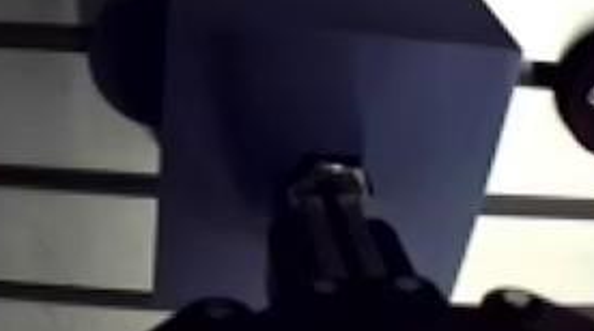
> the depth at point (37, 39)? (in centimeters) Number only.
23.4
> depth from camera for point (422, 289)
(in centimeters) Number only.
14.0
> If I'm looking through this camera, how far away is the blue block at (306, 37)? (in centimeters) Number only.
16.2
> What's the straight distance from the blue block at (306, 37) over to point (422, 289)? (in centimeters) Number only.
5.5
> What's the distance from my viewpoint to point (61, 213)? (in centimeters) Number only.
26.4
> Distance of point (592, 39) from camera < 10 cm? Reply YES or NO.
NO.
